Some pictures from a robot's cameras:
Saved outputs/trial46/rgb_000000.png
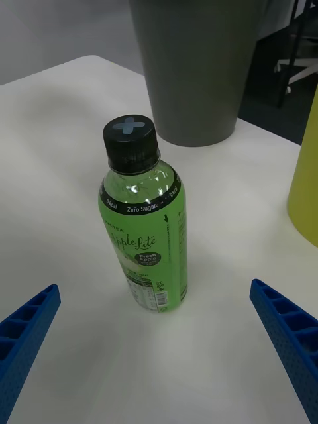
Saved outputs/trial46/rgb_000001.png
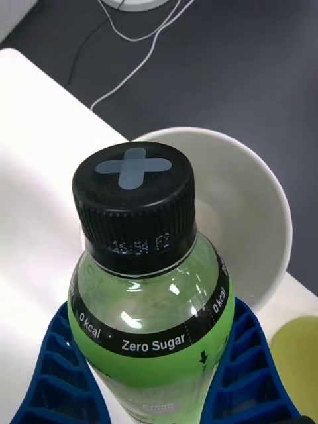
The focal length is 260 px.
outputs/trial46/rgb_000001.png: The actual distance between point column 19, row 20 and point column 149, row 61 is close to 786 mm.
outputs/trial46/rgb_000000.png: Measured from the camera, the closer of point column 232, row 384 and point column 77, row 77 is point column 232, row 384.
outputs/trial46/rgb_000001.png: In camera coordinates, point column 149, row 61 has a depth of 1342 mm.
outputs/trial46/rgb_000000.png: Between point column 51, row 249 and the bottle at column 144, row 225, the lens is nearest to the bottle at column 144, row 225.
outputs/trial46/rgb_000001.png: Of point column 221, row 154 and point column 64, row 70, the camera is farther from point column 64, row 70.
